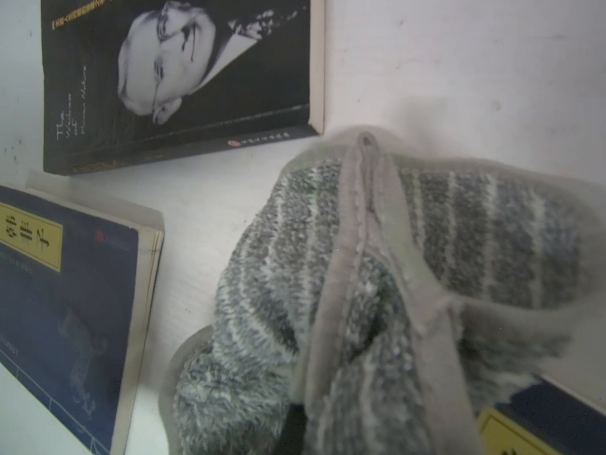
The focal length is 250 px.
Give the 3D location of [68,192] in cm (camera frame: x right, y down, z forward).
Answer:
(-16.4, -2.3, 19.3)

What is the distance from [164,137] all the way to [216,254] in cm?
6.4

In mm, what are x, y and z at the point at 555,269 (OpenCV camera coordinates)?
(74, 12, 69)

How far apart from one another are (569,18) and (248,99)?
11.5 centimetres

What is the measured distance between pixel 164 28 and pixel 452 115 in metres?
0.150

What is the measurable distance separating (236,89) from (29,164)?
0.706 ft

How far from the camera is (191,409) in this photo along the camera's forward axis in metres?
0.106

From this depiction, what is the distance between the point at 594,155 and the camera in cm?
6.9

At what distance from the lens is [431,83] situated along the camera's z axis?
0.089m

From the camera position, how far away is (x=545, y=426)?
7.2 cm

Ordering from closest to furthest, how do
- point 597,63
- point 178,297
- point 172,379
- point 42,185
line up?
point 597,63 < point 172,379 < point 178,297 < point 42,185

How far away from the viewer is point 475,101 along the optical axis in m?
0.083

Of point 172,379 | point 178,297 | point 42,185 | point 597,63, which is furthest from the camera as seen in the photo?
point 42,185

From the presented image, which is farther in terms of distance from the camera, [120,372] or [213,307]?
[120,372]

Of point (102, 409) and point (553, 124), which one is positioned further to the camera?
point (102, 409)

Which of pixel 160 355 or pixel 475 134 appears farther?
pixel 160 355

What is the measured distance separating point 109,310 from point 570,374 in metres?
0.214

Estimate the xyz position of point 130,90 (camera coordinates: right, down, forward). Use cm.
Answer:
(-9.7, -7.2, 15.2)

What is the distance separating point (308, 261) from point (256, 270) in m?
0.020

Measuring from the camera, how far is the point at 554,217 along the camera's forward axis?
6.9 cm

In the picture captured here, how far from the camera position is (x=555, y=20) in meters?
0.075

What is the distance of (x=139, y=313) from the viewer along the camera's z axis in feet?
0.503

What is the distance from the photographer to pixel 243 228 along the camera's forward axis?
12.3cm
